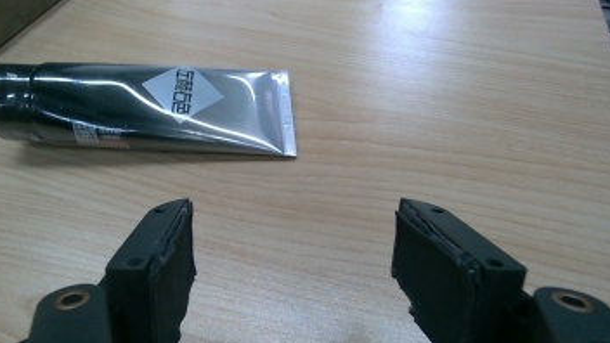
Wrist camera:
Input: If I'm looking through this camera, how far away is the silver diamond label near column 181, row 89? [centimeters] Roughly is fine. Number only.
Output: 18
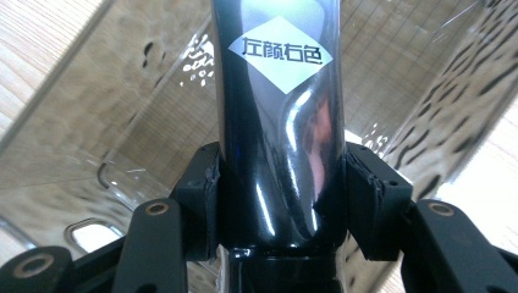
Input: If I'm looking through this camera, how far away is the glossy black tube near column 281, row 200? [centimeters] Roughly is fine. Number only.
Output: 8
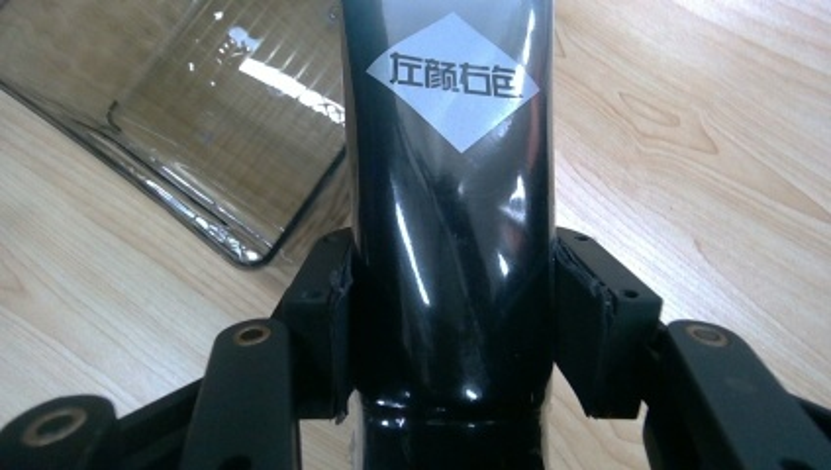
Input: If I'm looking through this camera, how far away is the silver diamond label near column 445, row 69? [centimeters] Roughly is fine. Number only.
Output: 7
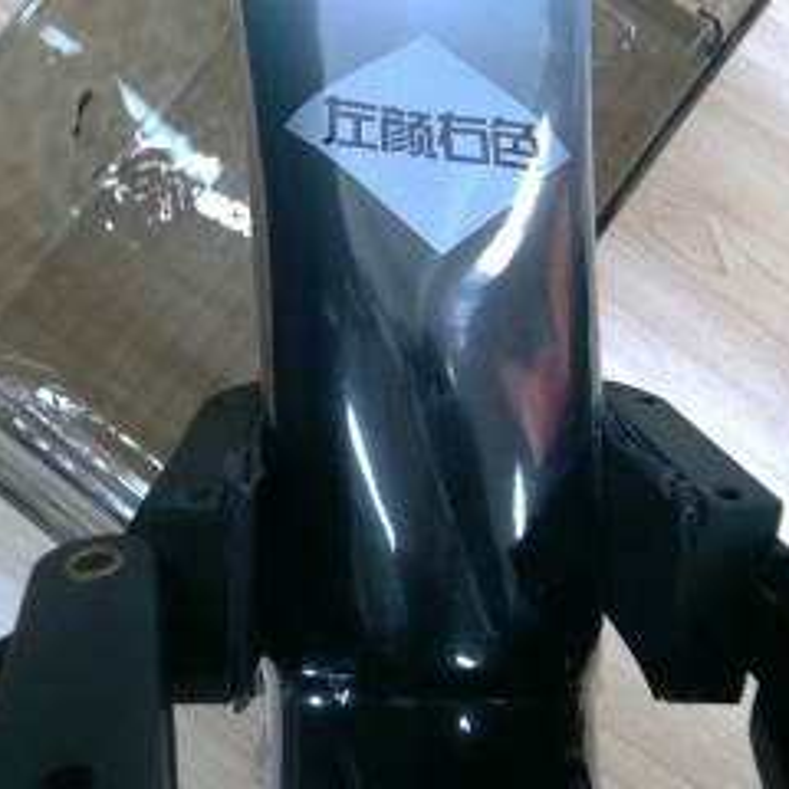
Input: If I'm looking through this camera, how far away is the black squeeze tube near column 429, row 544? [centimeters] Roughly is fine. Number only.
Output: 7
